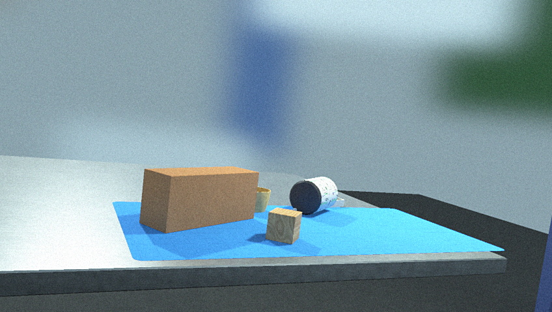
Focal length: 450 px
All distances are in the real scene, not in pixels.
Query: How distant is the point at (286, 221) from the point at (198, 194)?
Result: 15cm.
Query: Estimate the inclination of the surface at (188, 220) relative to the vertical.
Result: 0°.
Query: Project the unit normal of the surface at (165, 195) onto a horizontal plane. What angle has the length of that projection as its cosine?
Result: 0°.
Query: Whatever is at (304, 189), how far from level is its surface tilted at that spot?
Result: 90°.
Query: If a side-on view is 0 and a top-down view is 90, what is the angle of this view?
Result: 5°.
